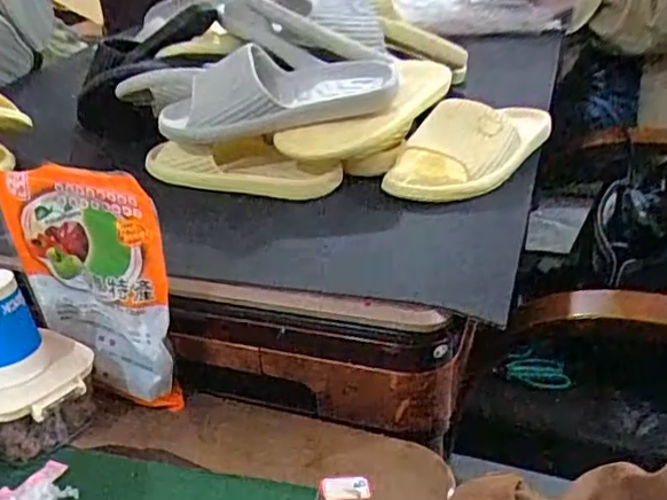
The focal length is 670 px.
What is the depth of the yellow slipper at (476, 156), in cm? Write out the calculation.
Edges: (381, 188), (550, 116)
True span across the view ≈ 19.4 cm
Span in the image = sqrt((550 - 381)^2 + (188 - 116)^2) = 184 px
Distance = focal length * true span / span in the image = 670 * 19.4 / 184 = 70.6 cm
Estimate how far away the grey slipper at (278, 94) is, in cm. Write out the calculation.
Edges: (157, 117), (396, 72)
True span across the view ≈ 25.5 cm
Span in the image = sqrt((396 - 157)^2 + (117 - 72)^2) = 243 px
Distance = focal length * true span / span in the image = 670 * 25.5 / 243 = 70.3 cm
